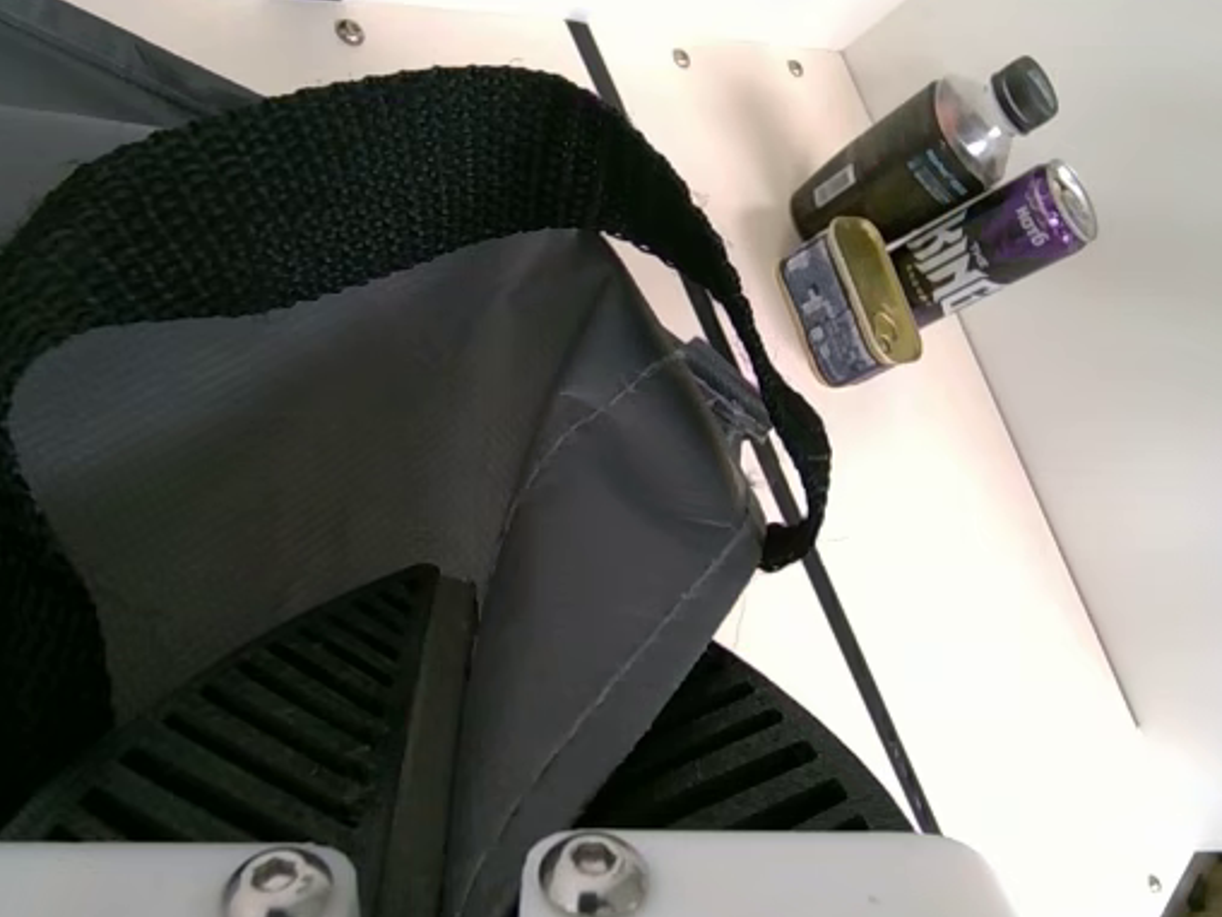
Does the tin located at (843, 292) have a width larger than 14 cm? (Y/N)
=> N
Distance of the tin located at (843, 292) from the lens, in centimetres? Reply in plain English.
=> Measured from the camera, the tin located at (843, 292) is 56.9 cm away.
